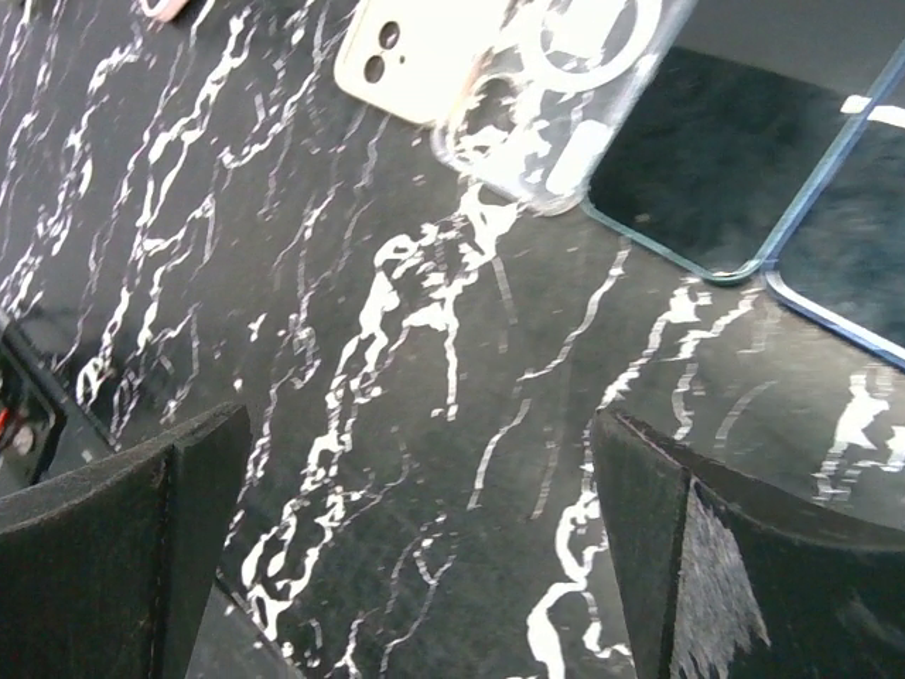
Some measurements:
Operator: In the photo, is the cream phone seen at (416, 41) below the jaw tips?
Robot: no
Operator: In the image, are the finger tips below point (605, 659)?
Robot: no
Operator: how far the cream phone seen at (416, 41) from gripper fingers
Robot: 21.8 cm
